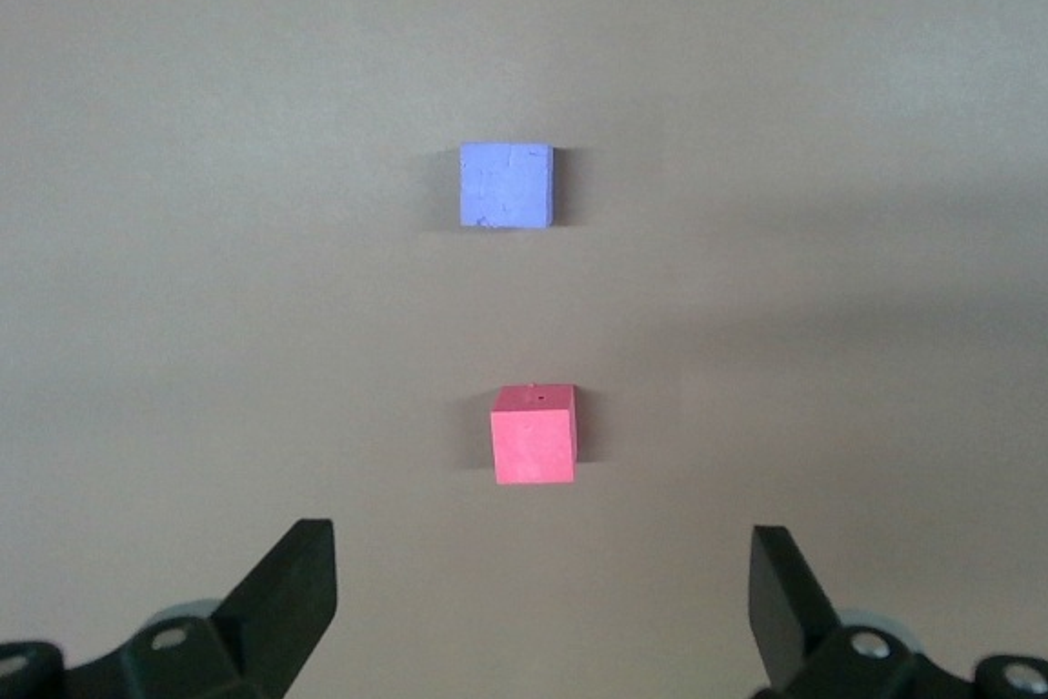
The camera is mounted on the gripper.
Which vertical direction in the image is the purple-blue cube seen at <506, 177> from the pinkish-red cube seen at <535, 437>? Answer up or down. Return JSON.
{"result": "up"}

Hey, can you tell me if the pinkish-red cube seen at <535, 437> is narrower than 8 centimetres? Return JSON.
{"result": true}

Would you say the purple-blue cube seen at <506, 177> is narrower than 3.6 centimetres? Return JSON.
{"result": false}

